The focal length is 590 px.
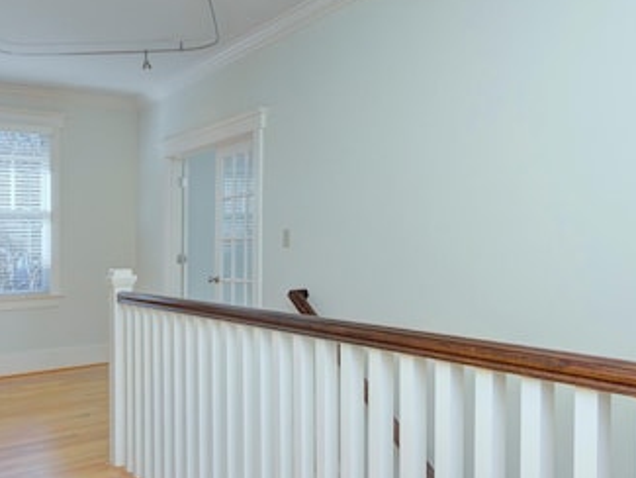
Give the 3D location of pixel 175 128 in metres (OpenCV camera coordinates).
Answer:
(-1.21, -0.93, 5.20)

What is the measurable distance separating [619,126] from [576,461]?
1.34m

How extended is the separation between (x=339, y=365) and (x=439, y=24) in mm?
1731

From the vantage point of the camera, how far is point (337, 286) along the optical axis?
321 cm

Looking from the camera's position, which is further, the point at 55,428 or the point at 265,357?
the point at 55,428

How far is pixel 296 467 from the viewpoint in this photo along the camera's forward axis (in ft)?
5.85

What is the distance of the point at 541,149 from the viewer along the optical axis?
2.24 meters

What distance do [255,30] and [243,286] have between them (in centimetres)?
174

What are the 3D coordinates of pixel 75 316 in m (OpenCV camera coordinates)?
(-2.30, 0.75, 5.68)

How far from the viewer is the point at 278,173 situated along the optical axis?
373 cm

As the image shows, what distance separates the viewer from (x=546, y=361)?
1075mm

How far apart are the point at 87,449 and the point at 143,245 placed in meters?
2.75

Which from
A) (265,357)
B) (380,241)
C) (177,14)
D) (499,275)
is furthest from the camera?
(177,14)

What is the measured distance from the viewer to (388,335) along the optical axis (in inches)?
56.4

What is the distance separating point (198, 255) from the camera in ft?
17.2

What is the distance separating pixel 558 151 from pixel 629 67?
1.16 feet

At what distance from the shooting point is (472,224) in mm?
2487

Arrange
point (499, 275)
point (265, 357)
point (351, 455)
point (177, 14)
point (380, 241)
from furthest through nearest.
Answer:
point (177, 14) → point (380, 241) → point (499, 275) → point (265, 357) → point (351, 455)

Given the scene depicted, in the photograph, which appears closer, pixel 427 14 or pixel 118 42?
pixel 427 14

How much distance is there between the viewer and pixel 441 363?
4.40 feet

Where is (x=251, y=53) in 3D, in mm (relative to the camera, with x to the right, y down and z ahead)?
(-437, -1227, 4070)

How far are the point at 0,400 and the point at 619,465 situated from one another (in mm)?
4277
